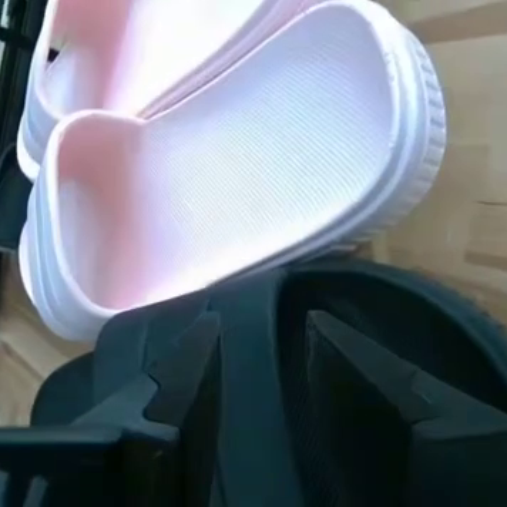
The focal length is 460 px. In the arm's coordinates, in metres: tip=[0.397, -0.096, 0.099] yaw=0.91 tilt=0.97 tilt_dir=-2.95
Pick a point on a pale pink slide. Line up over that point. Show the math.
Pale pink slide: pixel (205, 192)
Going straight down, the gripper lands at: (457, 337)
Offset right in the picture ≈ -0.055 m
Offset up in the picture ≈ 0.055 m
Picture right, in the arm's axes = (cos(yaw), sin(yaw)) = (cos(0.91), sin(0.91)) = (0.614, 0.790)
Picture up, in the arm's axes = (-sin(yaw), cos(yaw)) = (-0.790, 0.614)
Move = offset right × picture right + offset up × picture up = -0.055 × (0.614, 0.790) + 0.055 × (-0.790, 0.614) = (-0.077, -0.010) m
Goal = tip + move = (0.397, -0.096) + (-0.077, -0.010) = (0.320, -0.106) m
Length of the move = √((-0.077)² + (-0.010)²) = 0.078 m
Already lined up (within 0.02 m)? 0.078 ≥ 0.02, so no
